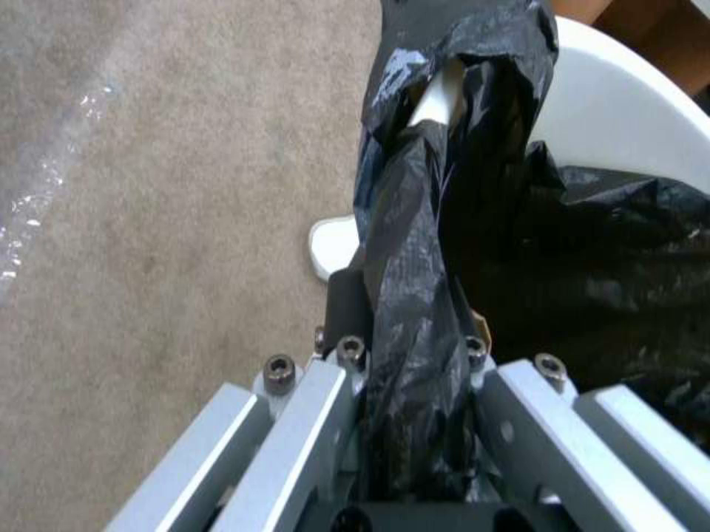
Input: is the camera less than 26 cm away from the spot at pixel [155, 181]
True or false?
Output: False.
Input: Quick one: the spot at pixel [192, 346] nearer the lens than the spot at pixel [662, 199]? True or false?
Output: False.
Input: For my depth test, please say which of the spot at pixel [305, 445] and the spot at pixel [693, 163] is the farther object.
Output: Comparing the spot at pixel [305, 445] with the spot at pixel [693, 163], the object at greater depth is the spot at pixel [693, 163].
Input: Tell me the distance from the viewpoint to the spot at pixel [194, 235]. Report lengths in cm.
Output: Seen from the camera, the spot at pixel [194, 235] lies at a depth of 48.4 cm.
Input: Distance from the spot at pixel [194, 235] to the spot at pixel [693, 163], in cm?
Output: Going straight from the spot at pixel [693, 163] to the spot at pixel [194, 235] covers 49.0 cm.
